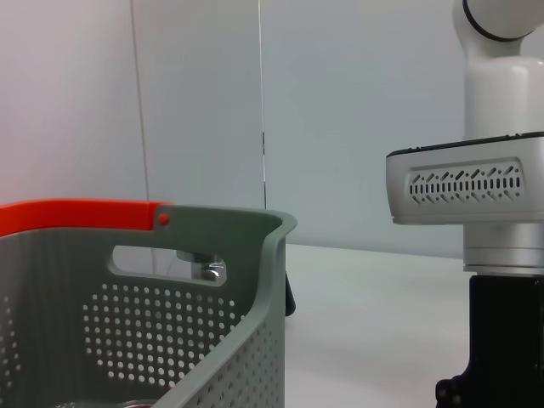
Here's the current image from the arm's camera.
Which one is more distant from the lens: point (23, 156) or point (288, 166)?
I'd go with point (288, 166).
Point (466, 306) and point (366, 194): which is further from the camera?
Farther: point (366, 194)
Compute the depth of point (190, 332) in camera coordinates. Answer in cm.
42.2 cm from the camera.
